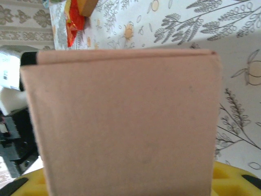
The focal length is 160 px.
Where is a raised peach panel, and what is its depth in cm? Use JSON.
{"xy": [122, 122], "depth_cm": 4.9}
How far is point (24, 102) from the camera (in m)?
0.174
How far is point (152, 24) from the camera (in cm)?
14.9
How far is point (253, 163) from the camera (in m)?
0.095
